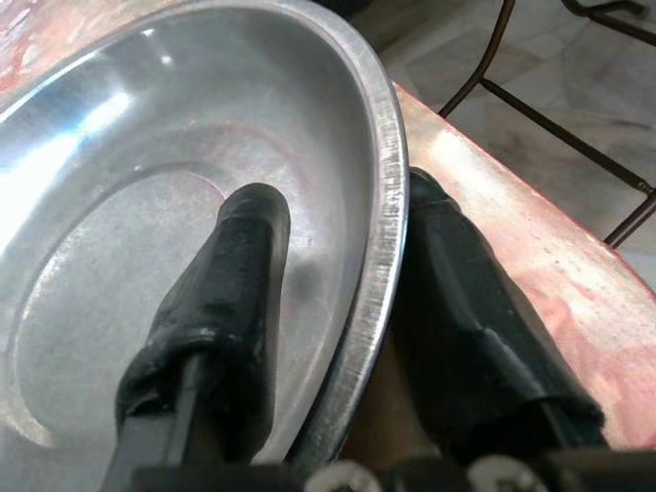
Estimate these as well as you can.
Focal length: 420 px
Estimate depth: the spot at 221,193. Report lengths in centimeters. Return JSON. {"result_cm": 14.0}
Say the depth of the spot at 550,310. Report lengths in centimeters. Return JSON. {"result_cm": 9.1}
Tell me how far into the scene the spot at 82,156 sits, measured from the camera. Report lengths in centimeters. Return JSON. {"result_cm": 17.4}
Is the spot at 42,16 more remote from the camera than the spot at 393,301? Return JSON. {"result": true}
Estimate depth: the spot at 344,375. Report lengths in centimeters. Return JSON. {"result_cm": 6.2}
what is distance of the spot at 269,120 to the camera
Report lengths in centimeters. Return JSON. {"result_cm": 14.0}
